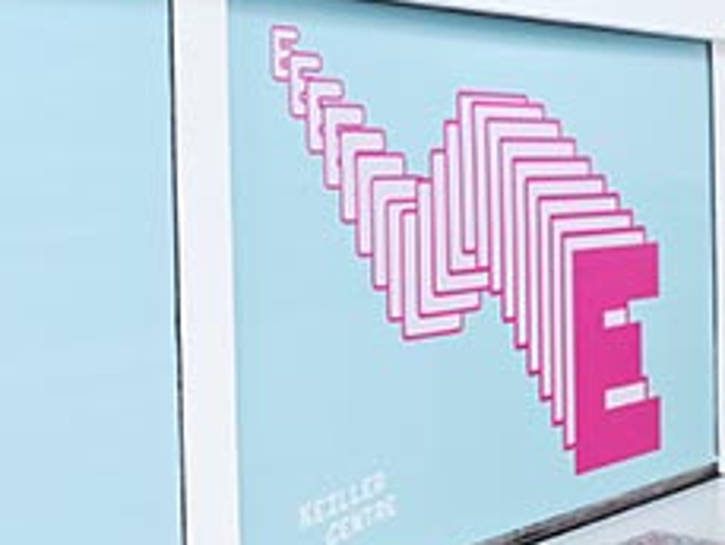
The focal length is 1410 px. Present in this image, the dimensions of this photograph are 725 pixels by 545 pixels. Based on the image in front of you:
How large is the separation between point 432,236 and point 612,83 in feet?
4.95

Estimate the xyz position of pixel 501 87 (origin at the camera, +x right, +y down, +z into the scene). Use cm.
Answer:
(54, -72, 560)

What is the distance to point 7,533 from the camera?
3.75m

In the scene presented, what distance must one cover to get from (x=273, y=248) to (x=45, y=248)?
0.93 meters

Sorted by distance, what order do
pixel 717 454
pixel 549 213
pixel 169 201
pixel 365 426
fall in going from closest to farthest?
pixel 169 201
pixel 365 426
pixel 549 213
pixel 717 454

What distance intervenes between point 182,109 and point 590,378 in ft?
8.53

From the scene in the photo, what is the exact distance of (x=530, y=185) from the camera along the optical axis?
5.72 meters

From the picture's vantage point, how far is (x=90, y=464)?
395cm

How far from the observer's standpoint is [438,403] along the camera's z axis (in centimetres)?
527

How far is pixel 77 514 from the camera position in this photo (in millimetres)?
3920

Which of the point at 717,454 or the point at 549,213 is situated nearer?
the point at 549,213

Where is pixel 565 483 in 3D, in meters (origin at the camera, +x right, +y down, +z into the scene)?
(0.82, 0.86, 5.93)

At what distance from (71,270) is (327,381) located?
46.4 inches

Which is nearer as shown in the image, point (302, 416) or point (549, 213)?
point (302, 416)

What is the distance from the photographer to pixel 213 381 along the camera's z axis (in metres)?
4.27

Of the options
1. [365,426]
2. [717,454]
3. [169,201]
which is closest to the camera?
[169,201]

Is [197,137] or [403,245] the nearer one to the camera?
[197,137]

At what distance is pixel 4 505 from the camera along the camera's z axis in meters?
3.74

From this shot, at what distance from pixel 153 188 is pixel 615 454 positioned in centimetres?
291

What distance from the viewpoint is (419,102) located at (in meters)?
5.15

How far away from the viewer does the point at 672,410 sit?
21.8 ft

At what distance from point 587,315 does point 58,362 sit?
2840 millimetres

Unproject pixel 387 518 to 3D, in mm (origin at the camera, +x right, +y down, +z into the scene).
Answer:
(84, 860, 5016)
